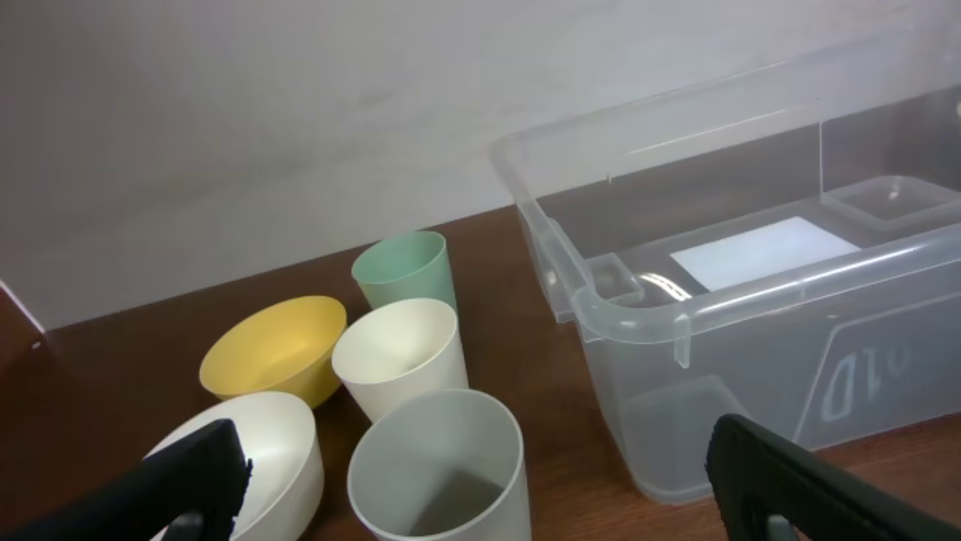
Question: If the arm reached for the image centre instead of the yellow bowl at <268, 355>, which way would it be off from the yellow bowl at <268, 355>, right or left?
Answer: right

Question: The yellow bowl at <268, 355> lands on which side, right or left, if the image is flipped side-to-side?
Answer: right

